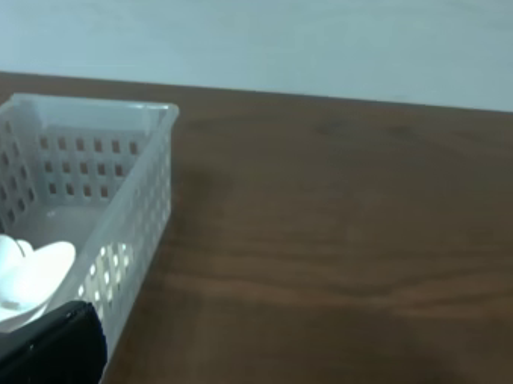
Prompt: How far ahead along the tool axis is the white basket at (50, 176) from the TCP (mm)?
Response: 265 millimeters

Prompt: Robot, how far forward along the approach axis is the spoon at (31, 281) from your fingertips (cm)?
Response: 16.7 centimeters

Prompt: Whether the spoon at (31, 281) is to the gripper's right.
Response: no

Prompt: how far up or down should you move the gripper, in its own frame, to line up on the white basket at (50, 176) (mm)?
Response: 96 millimeters down

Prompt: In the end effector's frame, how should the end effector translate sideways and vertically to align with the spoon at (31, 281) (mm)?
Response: 180 millimeters left, 120 millimeters down

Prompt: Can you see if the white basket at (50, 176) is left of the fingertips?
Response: yes

